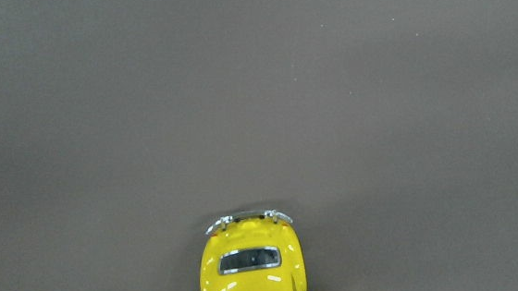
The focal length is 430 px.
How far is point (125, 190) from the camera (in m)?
0.218
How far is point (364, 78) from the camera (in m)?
0.245
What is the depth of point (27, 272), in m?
0.203
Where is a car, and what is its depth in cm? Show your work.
Pixel: (252, 268)
Endpoints: (200, 279), (304, 269)
Size in the image = √((304 − 200)² + (279 − 269)²) = 104 px
Real size ≈ 4.6 cm
Depth = focal length × real size / size in the image = 430 × 4.6 / 104 = 19.0 cm
